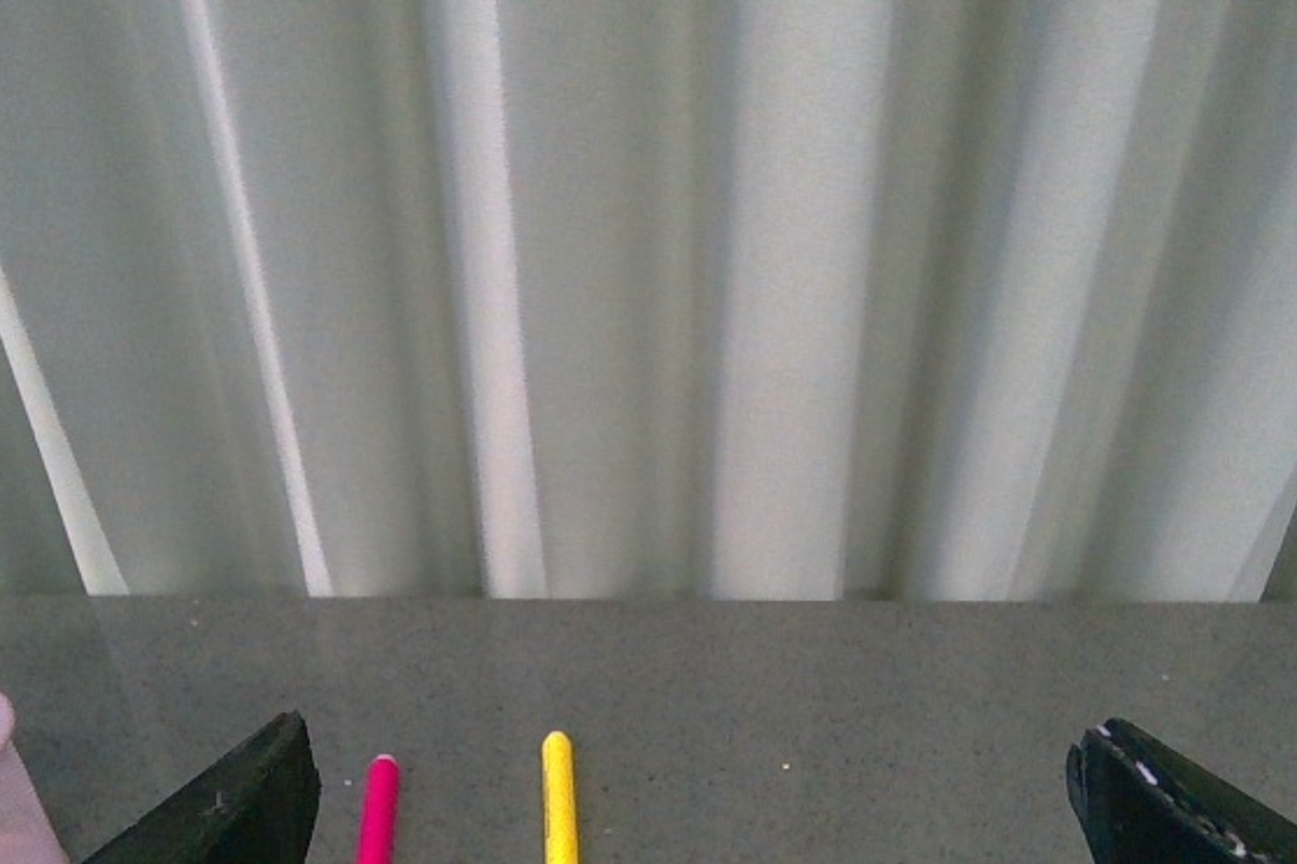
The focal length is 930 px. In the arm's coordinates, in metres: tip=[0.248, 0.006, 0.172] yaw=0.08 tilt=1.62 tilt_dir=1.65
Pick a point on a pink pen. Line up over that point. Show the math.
Pink pen: at (378, 827)
Spot straight below the gripper: below the image
Gap right in the image: about -0.128 m
Gap up in the image: about 0.260 m
Image right, in the arm's axes = (cos(yaw), sin(yaw)) = (cos(0.08), sin(0.08)) = (0.997, 0.080)
Image up, in the arm's axes = (-sin(yaw), cos(yaw)) = (-0.080, 0.997)
Move = gap right * image right + gap up * image up = -0.128 * (0.997, 0.080) + 0.260 * (-0.080, 0.997) = (-0.148, 0.249) m
Target = tip + move = (0.248, 0.006) + (-0.148, 0.249) = (0.100, 0.255) m
Length of the move = sqrt((-0.148)^2 + 0.249^2) = 0.290 m
Lined up to begin with (within 0.02 m)? 0.290 >= 0.02, so no
